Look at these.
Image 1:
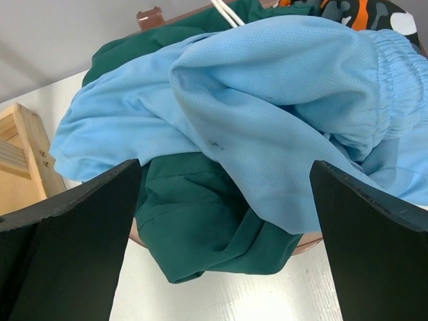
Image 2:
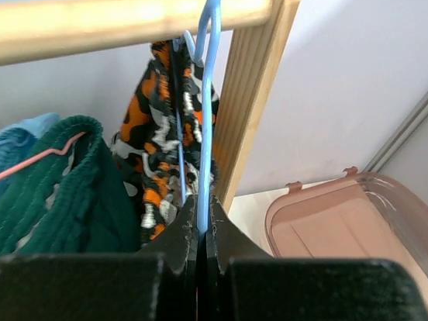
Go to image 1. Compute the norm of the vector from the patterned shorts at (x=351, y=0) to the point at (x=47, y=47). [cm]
I'd say 46.9 cm.
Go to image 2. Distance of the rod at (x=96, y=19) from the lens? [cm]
I'd say 15.4 cm.
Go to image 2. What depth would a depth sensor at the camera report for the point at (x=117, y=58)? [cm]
41.5 cm, roughly.
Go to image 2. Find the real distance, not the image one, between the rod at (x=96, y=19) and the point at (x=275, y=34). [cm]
About 12.6 cm.
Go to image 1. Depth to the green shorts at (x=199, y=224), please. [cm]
The depth is 24.6 cm.
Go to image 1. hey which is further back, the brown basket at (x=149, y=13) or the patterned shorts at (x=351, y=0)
The brown basket is the farther one.
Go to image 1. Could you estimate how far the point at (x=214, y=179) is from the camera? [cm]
Roughly 30.2 cm.
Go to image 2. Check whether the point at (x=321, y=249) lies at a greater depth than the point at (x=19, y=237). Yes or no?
Yes.
